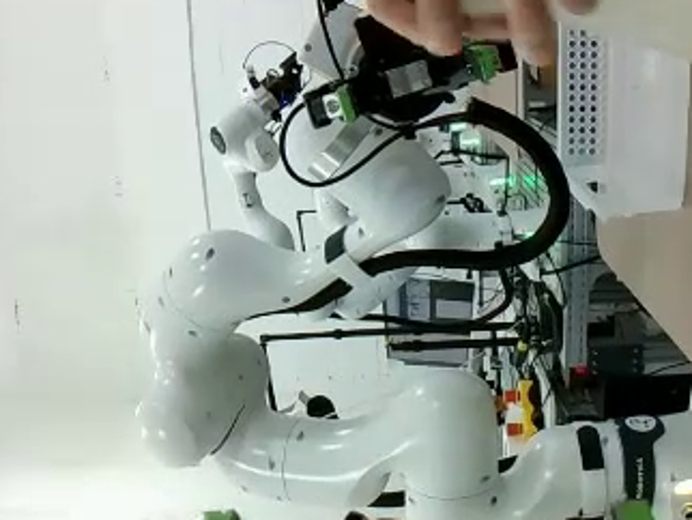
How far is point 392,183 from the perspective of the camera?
73.5 cm

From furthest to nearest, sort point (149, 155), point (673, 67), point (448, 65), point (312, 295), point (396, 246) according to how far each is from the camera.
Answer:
point (149, 155), point (312, 295), point (396, 246), point (673, 67), point (448, 65)

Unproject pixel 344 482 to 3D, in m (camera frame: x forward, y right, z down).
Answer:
(0.866, -0.003, 0.255)

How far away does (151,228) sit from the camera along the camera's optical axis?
4.860 metres

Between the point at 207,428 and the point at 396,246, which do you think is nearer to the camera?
the point at 396,246

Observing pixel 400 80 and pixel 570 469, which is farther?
pixel 570 469

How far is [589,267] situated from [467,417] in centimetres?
111.5

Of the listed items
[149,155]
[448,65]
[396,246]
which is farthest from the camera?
[149,155]

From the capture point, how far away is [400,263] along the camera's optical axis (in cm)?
78.2

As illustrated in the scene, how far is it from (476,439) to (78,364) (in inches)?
188.21

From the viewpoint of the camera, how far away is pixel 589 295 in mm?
1964

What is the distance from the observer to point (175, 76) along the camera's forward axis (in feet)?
14.998

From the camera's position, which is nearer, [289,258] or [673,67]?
[673,67]

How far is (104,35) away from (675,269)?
4.457 metres

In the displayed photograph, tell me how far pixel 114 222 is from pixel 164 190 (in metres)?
0.398

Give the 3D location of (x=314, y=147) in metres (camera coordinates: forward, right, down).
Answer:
(0.705, -0.029, -0.104)

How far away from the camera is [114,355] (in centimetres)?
511.3

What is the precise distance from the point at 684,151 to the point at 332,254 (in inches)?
14.83

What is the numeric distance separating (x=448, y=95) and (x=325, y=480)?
0.497 metres

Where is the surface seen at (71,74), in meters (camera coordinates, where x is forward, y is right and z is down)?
(4.570, -1.717, -1.177)

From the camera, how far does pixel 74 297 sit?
4.990m

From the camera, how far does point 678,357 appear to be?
1.899 meters

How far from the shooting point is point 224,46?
452.3 cm
